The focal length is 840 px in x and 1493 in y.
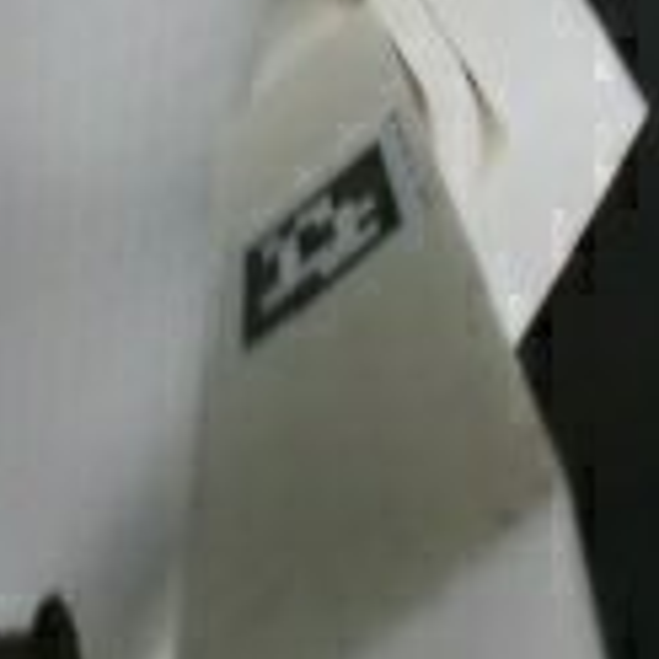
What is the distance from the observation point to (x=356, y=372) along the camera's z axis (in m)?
0.09

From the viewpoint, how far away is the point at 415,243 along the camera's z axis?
0.10 metres

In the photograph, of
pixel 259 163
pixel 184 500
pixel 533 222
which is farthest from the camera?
pixel 184 500

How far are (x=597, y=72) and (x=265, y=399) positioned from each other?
0.10 metres

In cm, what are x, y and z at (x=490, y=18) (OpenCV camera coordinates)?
(3.2, -3.4, 16.3)

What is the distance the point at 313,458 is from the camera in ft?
0.27

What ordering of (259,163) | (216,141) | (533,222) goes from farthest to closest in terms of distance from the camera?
(216,141), (533,222), (259,163)

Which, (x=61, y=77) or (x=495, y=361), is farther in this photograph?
(x=61, y=77)

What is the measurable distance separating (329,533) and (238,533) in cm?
1.2

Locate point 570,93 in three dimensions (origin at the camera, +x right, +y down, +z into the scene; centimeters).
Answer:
(4.9, -2.7, 16.7)

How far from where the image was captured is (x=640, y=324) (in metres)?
0.21

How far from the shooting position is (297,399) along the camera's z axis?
91 millimetres

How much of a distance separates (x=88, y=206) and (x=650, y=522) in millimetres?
153

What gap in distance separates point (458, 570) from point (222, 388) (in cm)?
4.6

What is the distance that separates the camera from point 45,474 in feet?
0.70

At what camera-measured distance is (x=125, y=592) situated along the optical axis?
221mm

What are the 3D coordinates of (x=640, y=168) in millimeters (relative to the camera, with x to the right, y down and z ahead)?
(77, -22, 203)

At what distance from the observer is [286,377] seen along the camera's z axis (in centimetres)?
9.5

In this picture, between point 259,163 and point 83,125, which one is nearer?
point 259,163

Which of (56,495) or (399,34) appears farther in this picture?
(56,495)

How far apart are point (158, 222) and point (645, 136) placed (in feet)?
0.39

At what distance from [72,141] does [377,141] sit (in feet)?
0.32

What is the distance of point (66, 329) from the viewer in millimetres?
204
